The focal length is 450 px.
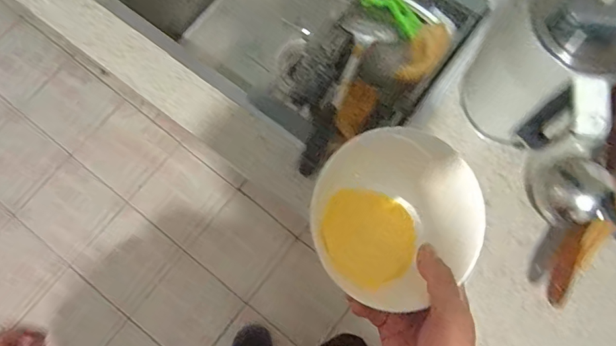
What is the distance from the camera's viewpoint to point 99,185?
5.273 ft

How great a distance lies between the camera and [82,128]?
1652 mm

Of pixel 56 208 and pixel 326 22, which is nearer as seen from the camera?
pixel 326 22

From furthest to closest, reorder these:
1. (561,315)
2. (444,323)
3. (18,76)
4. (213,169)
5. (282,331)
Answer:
(18,76)
(213,169)
(282,331)
(561,315)
(444,323)

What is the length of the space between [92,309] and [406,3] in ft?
4.329

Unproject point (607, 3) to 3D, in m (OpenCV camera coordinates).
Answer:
(0.313, -0.177, 0.463)

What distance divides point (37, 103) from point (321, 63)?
1.367 m

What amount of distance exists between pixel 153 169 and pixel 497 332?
1.276 metres

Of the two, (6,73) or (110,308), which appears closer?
(110,308)

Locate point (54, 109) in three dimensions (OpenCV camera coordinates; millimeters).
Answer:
(-921, -232, 1672)

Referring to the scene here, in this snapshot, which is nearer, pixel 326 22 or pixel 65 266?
pixel 326 22

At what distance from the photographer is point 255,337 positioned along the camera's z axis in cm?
142.3

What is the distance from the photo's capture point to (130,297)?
1493 millimetres

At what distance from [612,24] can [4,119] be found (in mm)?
1859

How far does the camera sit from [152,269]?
59.75 inches

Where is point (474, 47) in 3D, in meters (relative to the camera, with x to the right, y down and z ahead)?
(0.266, -0.200, 0.713)

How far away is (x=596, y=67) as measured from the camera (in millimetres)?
494

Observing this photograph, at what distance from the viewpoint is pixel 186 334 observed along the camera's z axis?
1.457 meters

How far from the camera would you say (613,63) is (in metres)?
0.488

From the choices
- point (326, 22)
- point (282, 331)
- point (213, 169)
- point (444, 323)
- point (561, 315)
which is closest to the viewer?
point (444, 323)

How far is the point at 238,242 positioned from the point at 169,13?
812mm

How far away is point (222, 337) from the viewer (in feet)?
4.736

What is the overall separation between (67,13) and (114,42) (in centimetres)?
12.9
